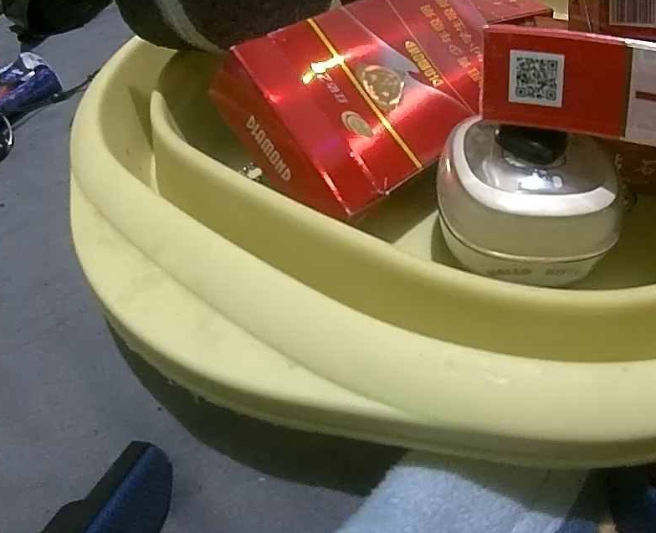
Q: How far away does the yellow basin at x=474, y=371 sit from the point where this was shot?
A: It's roughly 6.6 cm from the lens.
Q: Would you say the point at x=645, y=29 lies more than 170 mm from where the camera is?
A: nope
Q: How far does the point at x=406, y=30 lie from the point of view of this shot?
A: Roughly 13.8 cm from the viewpoint.
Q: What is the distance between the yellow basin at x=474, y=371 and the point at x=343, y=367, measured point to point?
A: I get 1.8 cm.
